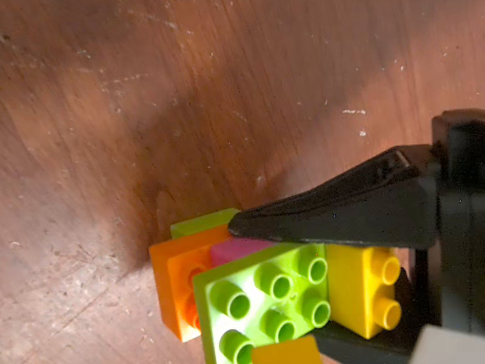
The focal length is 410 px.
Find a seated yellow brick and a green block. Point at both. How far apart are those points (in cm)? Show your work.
Seated yellow brick: at (365, 269), depth ≈ 14.5 cm
Green block: at (259, 296), depth ≈ 14.5 cm
Difference across the image ≈ 3.9 cm
Depth difference = 14.5 − 14.5 = 0.0 cm
Straight-line distance = √(difference across the image² + depth difference²) = √(3.9² + 0.0²) = 3.9 cm
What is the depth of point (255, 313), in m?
0.145
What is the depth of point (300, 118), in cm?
20.9
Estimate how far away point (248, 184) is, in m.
0.201
